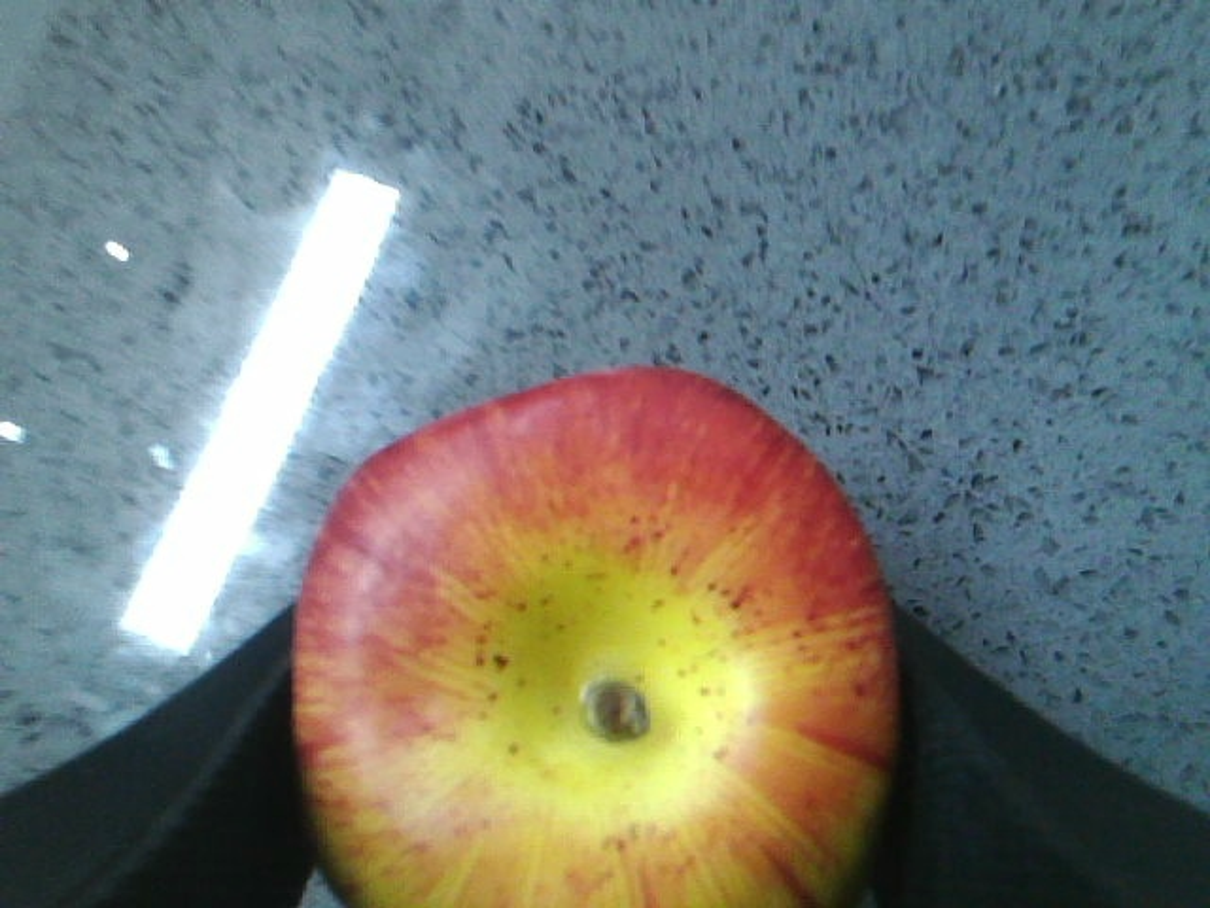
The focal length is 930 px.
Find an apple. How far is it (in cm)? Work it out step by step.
Pixel: (598, 676)
Endpoints: (295, 637), (891, 637)
Size in the image = 891 − 295 = 596 px
Actual size ≈ 6.2 cm
Distance from the camera = focal length × actual size / size in the image = 930 × 6.2 / 596 = 9.7 cm
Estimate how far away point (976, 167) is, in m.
0.18
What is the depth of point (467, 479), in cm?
9.8
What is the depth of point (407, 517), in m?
0.10
